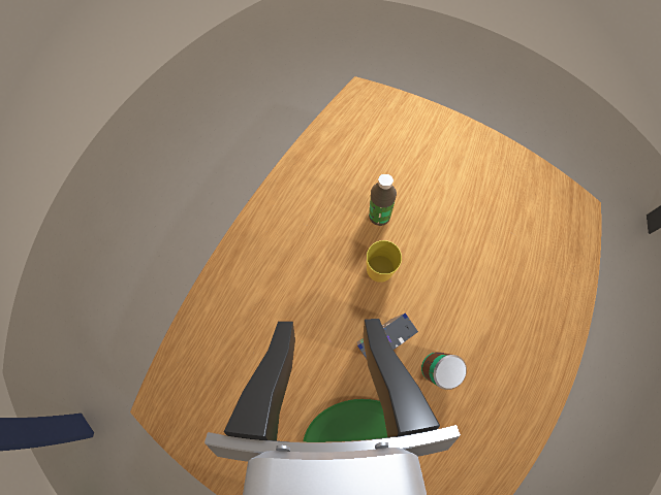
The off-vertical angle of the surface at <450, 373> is 90°.
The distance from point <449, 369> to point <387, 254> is 304 millimetres.
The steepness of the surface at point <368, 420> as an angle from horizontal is 0°.
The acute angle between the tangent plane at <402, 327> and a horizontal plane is 0°.
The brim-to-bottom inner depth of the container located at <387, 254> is 98 millimetres.
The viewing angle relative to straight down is 20°.
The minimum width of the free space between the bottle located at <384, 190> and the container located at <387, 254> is 79 millimetres.
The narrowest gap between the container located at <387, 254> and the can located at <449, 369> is 206 millimetres.
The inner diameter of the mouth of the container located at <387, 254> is 73 millimetres.
